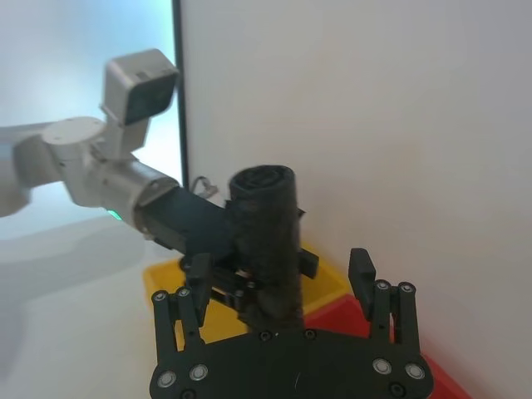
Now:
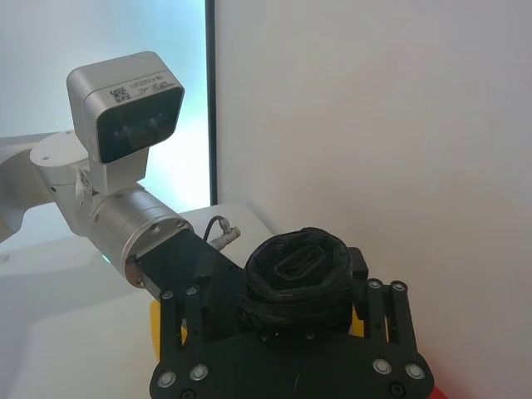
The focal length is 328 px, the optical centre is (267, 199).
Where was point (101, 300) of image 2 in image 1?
[93, 278]
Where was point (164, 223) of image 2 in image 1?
[160, 180]
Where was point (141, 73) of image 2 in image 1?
[153, 62]
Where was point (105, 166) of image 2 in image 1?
[122, 132]
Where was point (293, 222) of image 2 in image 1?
hidden
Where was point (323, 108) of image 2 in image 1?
[282, 98]
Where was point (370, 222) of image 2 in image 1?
[325, 190]
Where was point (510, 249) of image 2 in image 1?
[423, 193]
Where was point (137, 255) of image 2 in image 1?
[142, 204]
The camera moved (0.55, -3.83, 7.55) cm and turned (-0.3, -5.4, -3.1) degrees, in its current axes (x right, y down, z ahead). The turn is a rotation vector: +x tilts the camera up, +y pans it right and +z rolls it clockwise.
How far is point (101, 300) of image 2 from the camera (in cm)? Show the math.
In image 1: (93, 278)
Lens distortion: small
With the camera's turn undone = (93, 278) rotated by (0.3, 5.4, 3.1) degrees = (127, 264)
Disparity in y = 264 - 300 = -36 px
Pixels from centre = 264 - 199 = 65 px
Depth = (focal length * move down - pixels from centre * move ahead) / disparity = (328 * (-3.83) - 65 * 7.55) / (-36) = (-1256.24 - 490.75) / (-36) = -1746.99 / (-36) = 48.5 cm
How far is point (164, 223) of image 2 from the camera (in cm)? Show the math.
In image 1: (160, 180)
Lens distortion: small
With the camera's turn undone = (160, 180) rotated by (0.3, 5.4, 3.1) degrees = (194, 174)
Disparity in y = 174 - 223 = -49 px
Pixels from centre = 174 - 199 = -25 px
Depth = (focal length * move down - pixels from centre * move ahead) / disparity = (328 * (-3.83) - (-25) * 7.55) / (-49) = (-1256.24 - (-188.75)) / (-49) = -1067.49 / (-49) = 21.8 cm
